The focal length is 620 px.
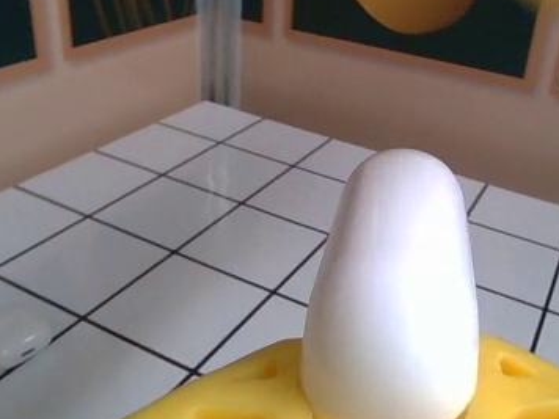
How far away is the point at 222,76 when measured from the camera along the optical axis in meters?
0.867

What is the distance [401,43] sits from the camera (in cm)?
73.4

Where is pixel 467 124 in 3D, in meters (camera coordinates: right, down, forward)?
(0.228, -0.103, 0.730)

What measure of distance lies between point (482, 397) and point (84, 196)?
0.595 meters

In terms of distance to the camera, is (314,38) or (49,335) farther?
(314,38)

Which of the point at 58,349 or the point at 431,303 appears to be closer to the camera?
the point at 431,303

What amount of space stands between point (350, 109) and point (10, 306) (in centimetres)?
47.3

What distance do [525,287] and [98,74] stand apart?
1.643ft

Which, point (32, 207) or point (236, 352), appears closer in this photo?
point (236, 352)

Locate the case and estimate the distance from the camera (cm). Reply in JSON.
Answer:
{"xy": [388, 289], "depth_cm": 6.9}

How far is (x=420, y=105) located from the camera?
753 millimetres

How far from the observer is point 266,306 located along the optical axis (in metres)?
0.496

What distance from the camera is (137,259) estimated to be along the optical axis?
0.544 metres

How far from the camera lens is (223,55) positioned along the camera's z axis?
2.798 ft

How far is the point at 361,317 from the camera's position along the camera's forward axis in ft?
0.225

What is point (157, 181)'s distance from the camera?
660 mm

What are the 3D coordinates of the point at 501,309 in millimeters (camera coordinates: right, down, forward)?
(181, 82, 496)

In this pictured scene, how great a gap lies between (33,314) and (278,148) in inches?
13.88
